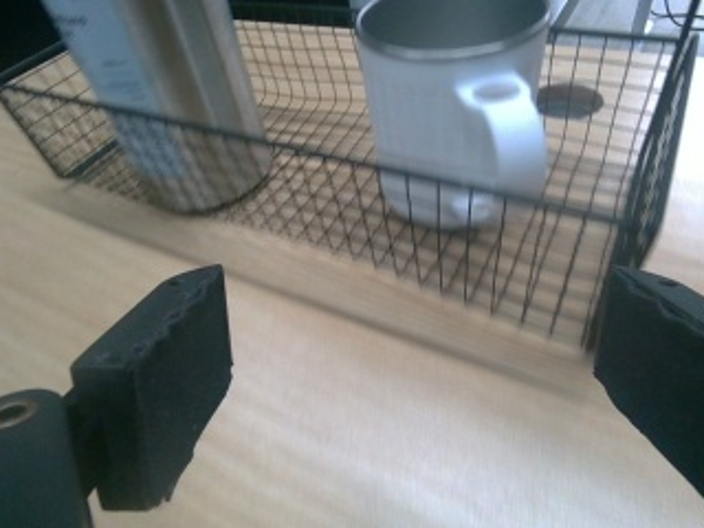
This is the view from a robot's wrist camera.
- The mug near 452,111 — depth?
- approx. 19.5 centimetres
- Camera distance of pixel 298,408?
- approx. 20.6 centimetres
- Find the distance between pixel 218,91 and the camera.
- approx. 26.6 centimetres
